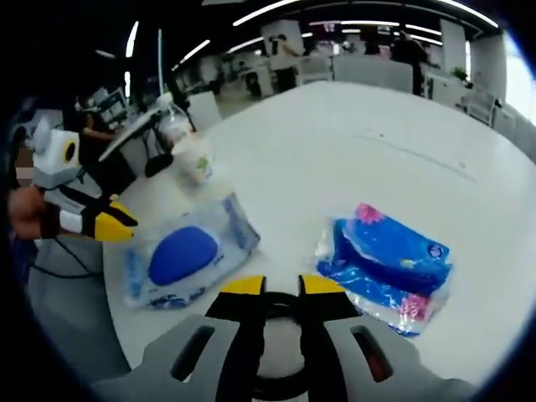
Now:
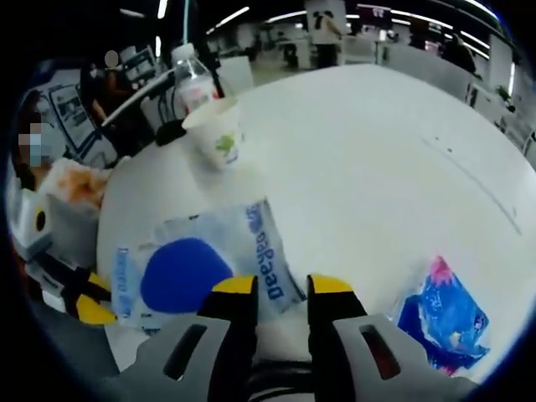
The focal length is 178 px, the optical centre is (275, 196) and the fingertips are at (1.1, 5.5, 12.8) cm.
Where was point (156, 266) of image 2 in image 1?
[161, 252]
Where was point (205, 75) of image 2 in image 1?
[182, 116]
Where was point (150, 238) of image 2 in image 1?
[153, 236]
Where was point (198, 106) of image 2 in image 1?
[180, 140]
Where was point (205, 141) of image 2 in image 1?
[188, 162]
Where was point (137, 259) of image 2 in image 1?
[143, 253]
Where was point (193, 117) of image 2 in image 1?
[177, 147]
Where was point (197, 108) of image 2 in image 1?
[179, 141]
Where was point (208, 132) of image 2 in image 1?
[190, 155]
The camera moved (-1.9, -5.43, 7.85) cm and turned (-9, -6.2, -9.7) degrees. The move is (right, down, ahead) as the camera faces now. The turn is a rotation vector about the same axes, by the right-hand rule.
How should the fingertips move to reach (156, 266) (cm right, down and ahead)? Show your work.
Match in image 1: (161, 252)
Lens distortion: too large to triangulate
Depth by eye ~ 14.3 cm
Right of the camera ~ -12.4 cm
Down from the camera ~ 7.3 cm
Offset = (right, down, depth) - fingertips = (-12.4, 7.3, 14.3) - (1.1, 5.5, 12.8) = (-13.5, 1.8, 1.5) cm
If I closed now, would that point be between the fingertips? no
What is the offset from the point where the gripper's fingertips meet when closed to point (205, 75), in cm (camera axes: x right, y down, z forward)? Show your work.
Match in image 1: (182, 116)
Lens distortion: too large to triangulate
Depth by eye ~ 18.9 cm
Right of the camera ~ -9.7 cm
Down from the camera ~ -16.6 cm
Offset = (right, down, depth) - fingertips = (-9.7, -16.6, 18.9) - (1.1, 5.5, 12.8) = (-10.8, -22.1, 6.1) cm
If I closed now, would that point be between the fingertips? no
